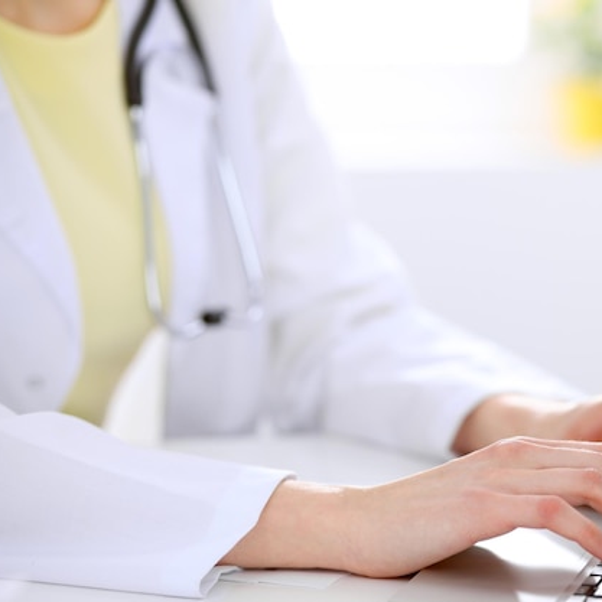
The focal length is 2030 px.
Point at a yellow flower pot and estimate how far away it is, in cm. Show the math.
Pixel: (592, 111)
Endpoints: (589, 146), (594, 80)
Apparent span = sqrt((594 - 589)^2 + (146 - 80)^2) = 66 px
True span ≈ 12.0 cm
Distance = focal length * true span / apparent span = 2030 * 12.0 / 66 = 369.1 cm
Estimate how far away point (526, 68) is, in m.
3.87
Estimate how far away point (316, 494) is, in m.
1.35
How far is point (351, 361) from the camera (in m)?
1.91
